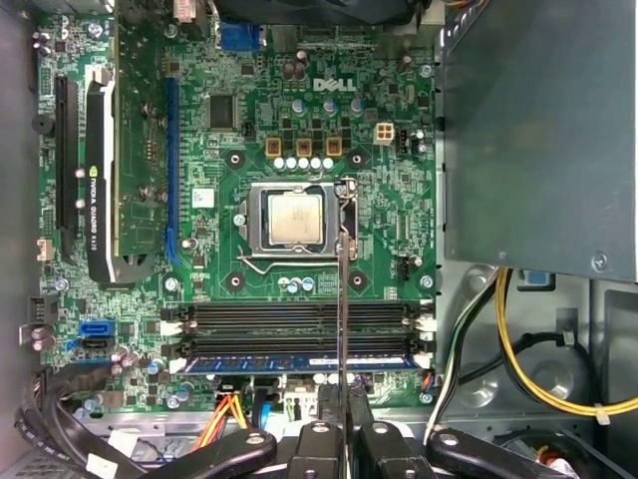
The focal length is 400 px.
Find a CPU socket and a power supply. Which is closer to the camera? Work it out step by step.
CPU socket: at (296, 220), depth ≈ 23.8 cm
Power supply: at (539, 131), depth ≈ 15.1 cm
Compare the depths: 15.1 < 23.8
Closer: power supply
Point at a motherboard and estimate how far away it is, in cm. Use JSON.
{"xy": [229, 141], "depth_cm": 24.2}
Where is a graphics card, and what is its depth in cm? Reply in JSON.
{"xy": [100, 180], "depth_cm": 17.0}
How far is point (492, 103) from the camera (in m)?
0.190
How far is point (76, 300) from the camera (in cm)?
23.8
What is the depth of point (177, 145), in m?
0.239
